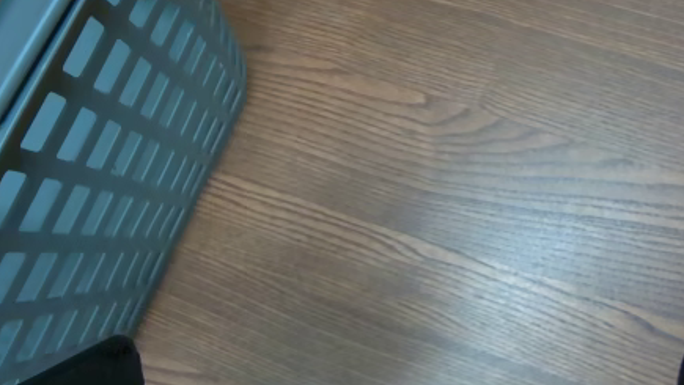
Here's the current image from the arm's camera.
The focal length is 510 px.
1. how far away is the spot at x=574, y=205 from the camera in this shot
0.414 m.
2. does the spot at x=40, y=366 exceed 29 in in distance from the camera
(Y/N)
N.
